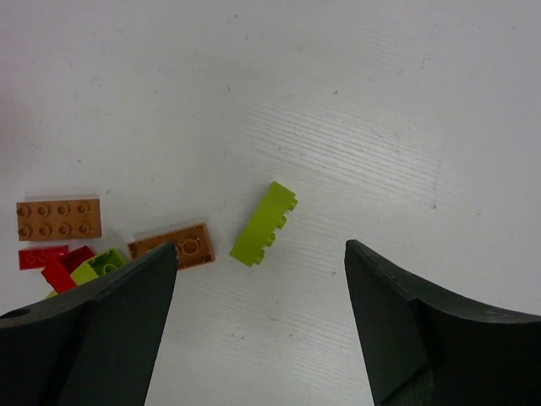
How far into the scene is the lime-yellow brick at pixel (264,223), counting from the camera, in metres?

Roughly 0.245 metres from the viewpoint.

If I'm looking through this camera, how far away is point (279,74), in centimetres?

Roughly 27.1 centimetres from the viewpoint.

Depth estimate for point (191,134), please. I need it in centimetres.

I'd say 27.2 centimetres.

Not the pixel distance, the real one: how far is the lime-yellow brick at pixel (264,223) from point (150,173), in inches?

It comes to 4.1 inches.

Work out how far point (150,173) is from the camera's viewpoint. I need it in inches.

That's 10.8 inches.

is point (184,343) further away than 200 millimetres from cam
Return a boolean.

true

